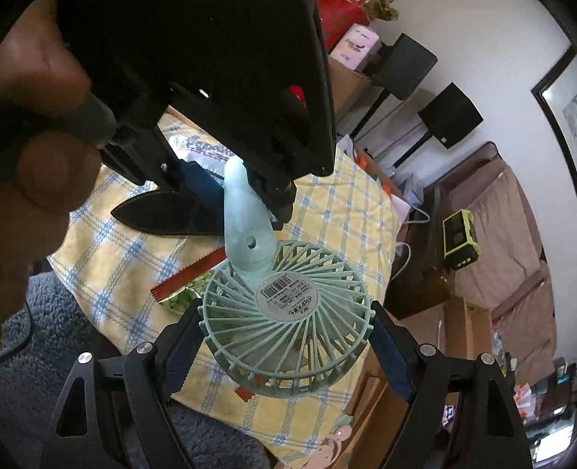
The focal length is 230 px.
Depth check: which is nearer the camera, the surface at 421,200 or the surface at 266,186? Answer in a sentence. Of the surface at 266,186 and the surface at 421,200, the one nearer the lens is the surface at 266,186.
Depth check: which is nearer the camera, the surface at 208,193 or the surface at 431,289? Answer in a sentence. Of the surface at 431,289 and the surface at 208,193, the one nearer the lens is the surface at 208,193.
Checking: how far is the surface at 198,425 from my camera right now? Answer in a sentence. The estimated depth of the surface at 198,425 from the camera is 105 mm.
